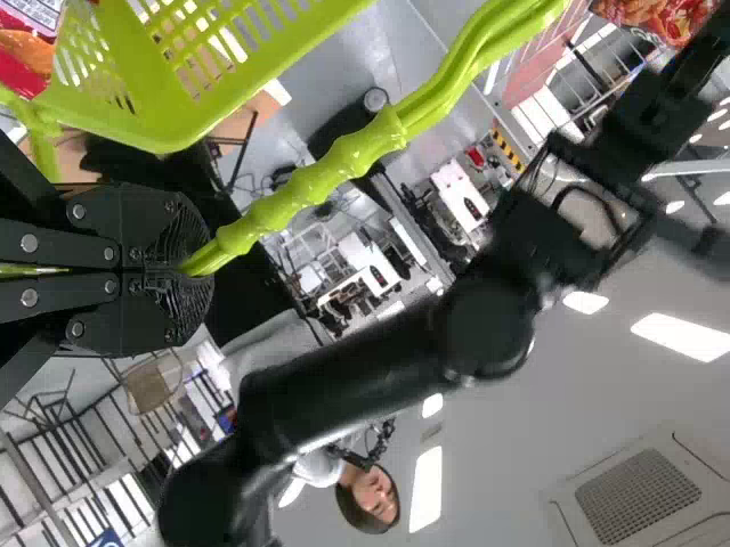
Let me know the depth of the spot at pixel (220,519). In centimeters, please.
36.0 centimeters
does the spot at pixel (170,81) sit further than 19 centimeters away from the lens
yes
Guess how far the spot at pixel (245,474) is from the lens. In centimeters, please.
36.9 centimeters
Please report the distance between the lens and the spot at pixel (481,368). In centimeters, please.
31.3 centimeters
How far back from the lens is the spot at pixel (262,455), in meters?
0.363 meters
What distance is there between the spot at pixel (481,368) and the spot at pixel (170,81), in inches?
13.2 inches
